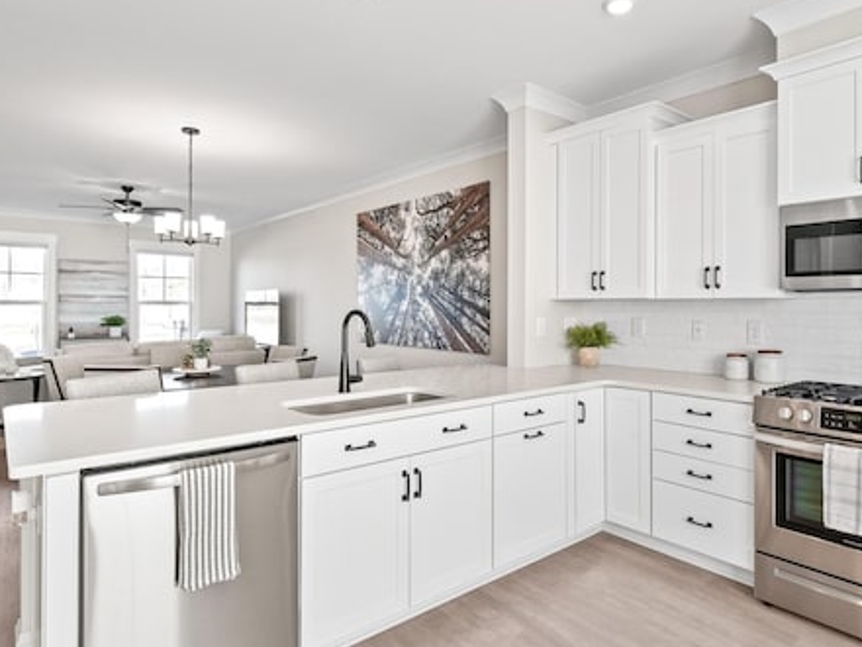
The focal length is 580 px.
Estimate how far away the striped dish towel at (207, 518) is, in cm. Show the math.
Edge pixels: (202, 463), (208, 587)
Actual span ≈ 36.9 cm
Apparent span = √((208 − 202)² + (587 − 463)²) = 124 px
Depth = focal length × actual span / apparent span = 580 × 36.9 / 124 = 172.6 cm
